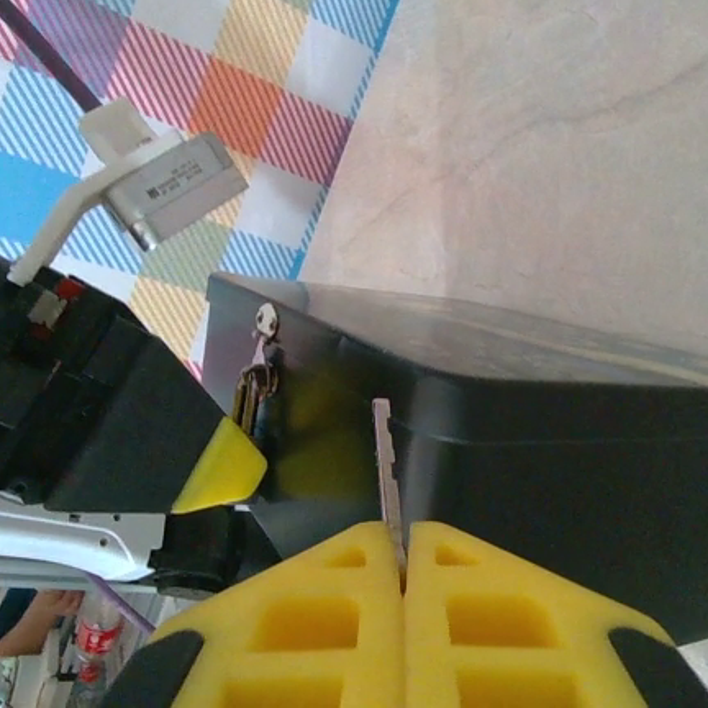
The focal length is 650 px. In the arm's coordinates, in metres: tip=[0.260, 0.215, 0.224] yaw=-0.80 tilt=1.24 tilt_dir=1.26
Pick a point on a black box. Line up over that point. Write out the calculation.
Black box: pixel (649, 471)
Spot straight below the gripper: right of the image
Offset right in the image ≈ -0.022 m
Offset up in the image ≈ 0.036 m
Image right, in the arm's axes = (cos(yaw), sin(yaw)) = (cos(-0.80), sin(-0.80)) = (0.697, -0.717)
Image up, in the arm's axes = (-sin(yaw), cos(yaw)) = (0.717, 0.697)
Move = offset right × image right + offset up × image up = -0.022 × (0.697, -0.717) + 0.036 × (0.717, 0.697) = (0.010, 0.041) m
Goal = tip + move = (0.260, 0.215) + (0.010, 0.041) = (0.270, 0.256) m
Length of the move = √(0.010² + 0.041²) = 0.042 m
Lined up to begin with (within 0.02 m)? 0.042 ≥ 0.02, so no
